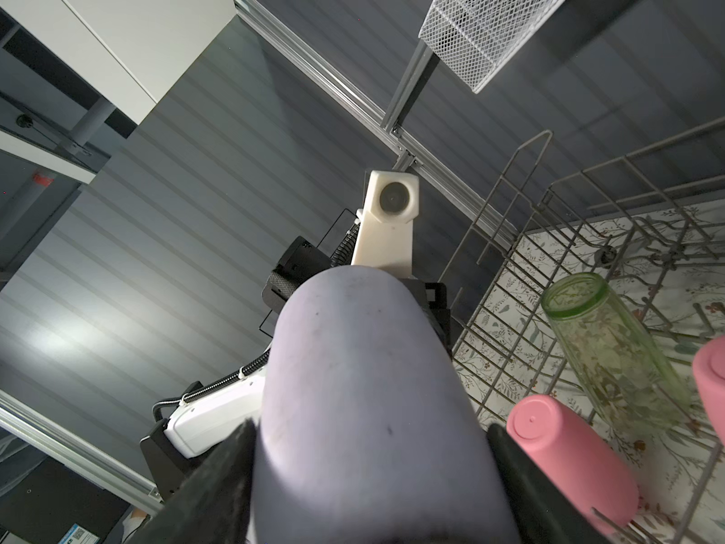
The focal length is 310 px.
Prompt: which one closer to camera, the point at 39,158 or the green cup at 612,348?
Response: The green cup at 612,348 is in front.

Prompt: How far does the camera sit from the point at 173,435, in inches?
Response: 14.8 in.

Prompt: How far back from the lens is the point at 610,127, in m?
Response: Somewhere near 0.462 m.

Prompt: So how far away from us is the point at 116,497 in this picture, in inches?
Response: Approximately 31.2 in.

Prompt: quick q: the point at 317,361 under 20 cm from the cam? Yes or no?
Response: yes

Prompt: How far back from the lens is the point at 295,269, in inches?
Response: Close to 11.1 in.

